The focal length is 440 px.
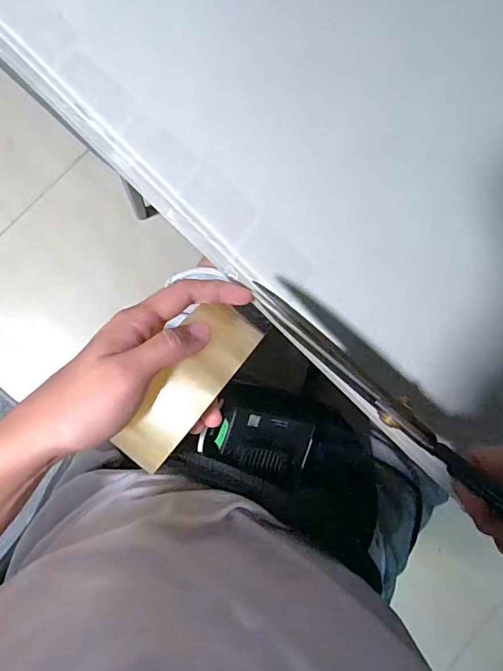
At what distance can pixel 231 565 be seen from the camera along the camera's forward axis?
278 millimetres

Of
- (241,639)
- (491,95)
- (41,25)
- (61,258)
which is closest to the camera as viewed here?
(241,639)

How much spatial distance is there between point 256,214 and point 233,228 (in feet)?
0.061

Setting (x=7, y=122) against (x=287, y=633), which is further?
(x=7, y=122)

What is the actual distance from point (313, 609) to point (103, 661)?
13.1cm

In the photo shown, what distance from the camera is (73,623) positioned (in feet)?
0.700

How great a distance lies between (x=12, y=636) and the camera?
0.668 ft

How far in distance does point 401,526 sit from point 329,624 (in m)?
0.240

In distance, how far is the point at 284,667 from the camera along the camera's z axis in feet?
0.733

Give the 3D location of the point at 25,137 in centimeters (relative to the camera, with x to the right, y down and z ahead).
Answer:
(-50.8, -44.4, 99.2)

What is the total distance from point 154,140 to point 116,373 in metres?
0.149

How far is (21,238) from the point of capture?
962 mm

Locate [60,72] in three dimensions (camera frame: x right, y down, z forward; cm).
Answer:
(-11.8, -16.1, 27.1)

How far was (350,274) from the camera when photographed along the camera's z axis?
305 millimetres

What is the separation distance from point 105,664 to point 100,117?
11.51 inches

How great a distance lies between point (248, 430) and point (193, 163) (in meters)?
0.207

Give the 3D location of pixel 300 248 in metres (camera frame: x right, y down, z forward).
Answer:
(0.033, -0.059, 0.299)

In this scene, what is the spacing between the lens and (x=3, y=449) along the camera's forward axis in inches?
9.84

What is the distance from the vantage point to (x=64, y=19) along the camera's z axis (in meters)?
0.268

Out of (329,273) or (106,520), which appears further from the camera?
(106,520)

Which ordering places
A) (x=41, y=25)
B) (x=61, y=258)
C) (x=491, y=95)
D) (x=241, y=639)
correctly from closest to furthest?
(x=241, y=639)
(x=41, y=25)
(x=491, y=95)
(x=61, y=258)

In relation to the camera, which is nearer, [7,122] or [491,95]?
[491,95]

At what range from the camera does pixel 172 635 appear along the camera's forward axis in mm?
216
